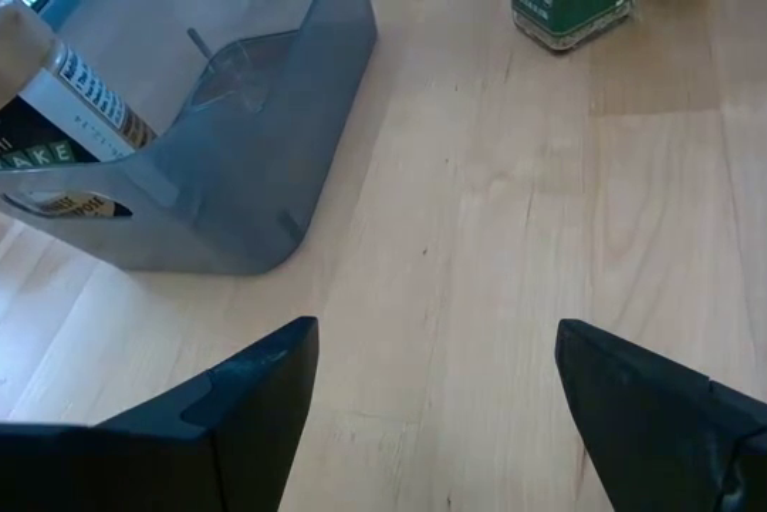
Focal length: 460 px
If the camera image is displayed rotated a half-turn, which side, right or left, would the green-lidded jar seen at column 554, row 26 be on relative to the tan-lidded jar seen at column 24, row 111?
left
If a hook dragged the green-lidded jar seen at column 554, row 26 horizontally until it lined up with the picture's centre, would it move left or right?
left
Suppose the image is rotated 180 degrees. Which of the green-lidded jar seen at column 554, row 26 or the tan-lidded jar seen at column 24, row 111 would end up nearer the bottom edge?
the green-lidded jar
